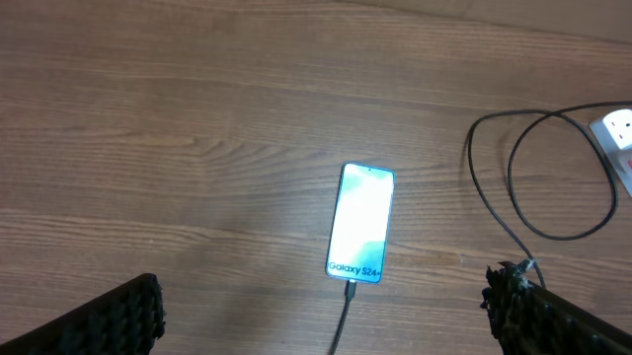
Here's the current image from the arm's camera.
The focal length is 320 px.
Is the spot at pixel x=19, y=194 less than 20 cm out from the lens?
No
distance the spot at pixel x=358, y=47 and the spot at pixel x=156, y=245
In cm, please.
Roughly 41.0 cm
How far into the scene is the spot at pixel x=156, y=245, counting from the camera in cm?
Roughly 41.6 cm
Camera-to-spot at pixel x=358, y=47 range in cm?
Roughly 50.2 cm
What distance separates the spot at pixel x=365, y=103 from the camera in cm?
Roughly 48.5 cm
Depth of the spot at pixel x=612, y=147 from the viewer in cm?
Roughly 49.0 cm
